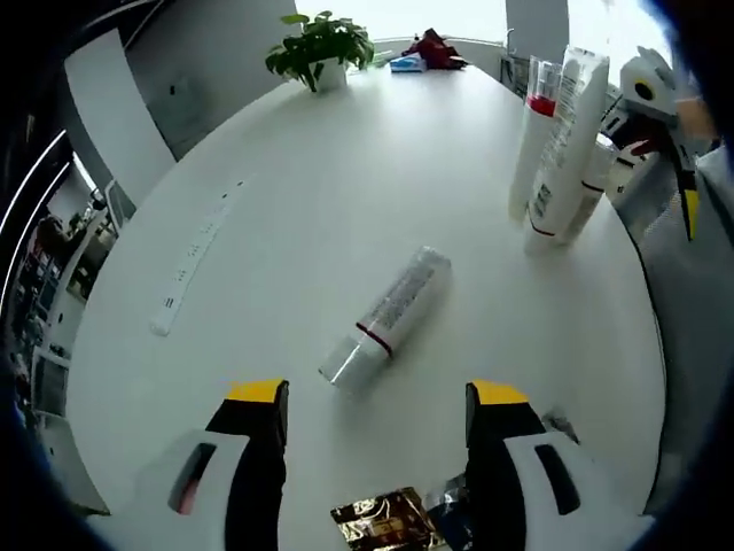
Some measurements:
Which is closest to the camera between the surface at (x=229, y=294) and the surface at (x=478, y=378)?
The surface at (x=478, y=378) is closest.
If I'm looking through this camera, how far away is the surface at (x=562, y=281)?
The depth is 17.2 centimetres.
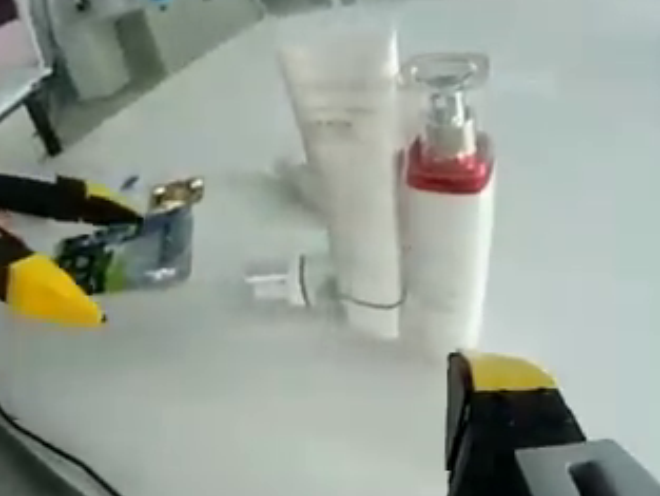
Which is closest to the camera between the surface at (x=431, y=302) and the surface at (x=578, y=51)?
The surface at (x=431, y=302) is closest.
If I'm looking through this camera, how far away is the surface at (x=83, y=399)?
The depth is 26.4 centimetres.
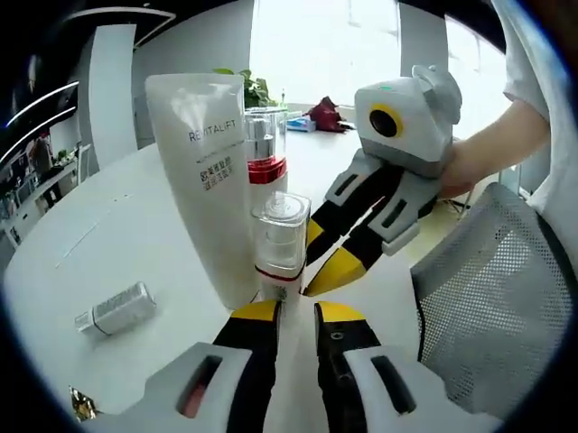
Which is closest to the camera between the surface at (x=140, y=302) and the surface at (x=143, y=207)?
The surface at (x=140, y=302) is closest.
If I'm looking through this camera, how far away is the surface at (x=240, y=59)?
The depth is 174.3 centimetres.
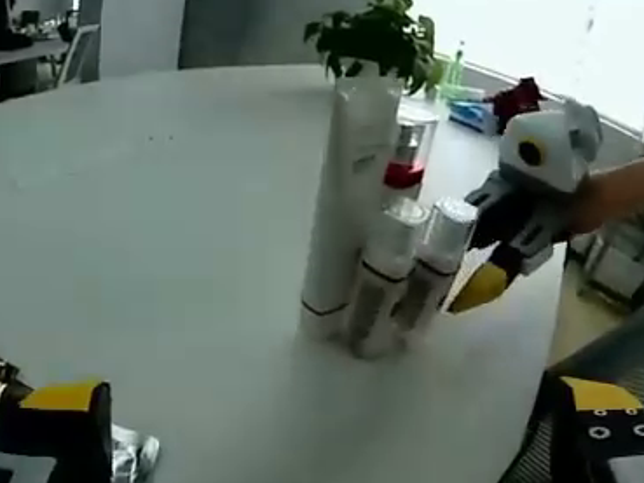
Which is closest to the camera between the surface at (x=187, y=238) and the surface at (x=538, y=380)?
The surface at (x=538, y=380) is closest.
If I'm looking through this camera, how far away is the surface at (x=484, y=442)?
The depth is 21.1 centimetres.
